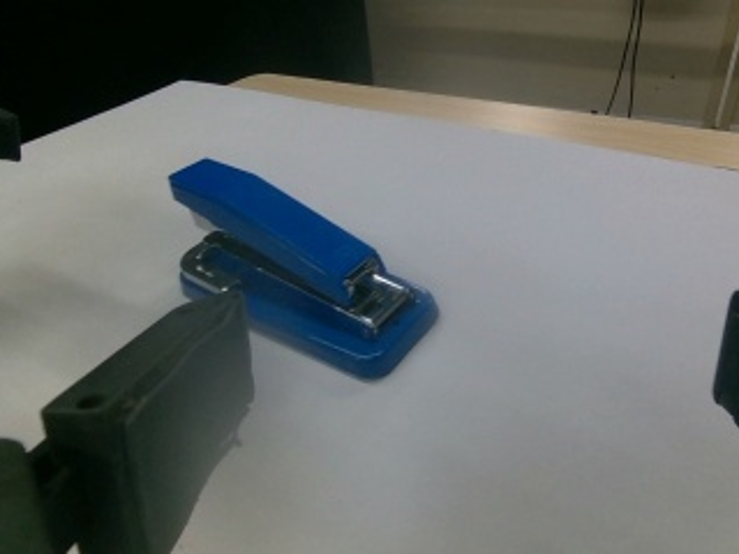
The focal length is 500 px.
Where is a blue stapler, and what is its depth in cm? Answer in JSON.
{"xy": [333, 305], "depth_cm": 20.4}
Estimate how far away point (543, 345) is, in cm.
20.2
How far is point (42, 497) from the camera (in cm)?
5.5
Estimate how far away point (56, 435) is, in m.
0.058
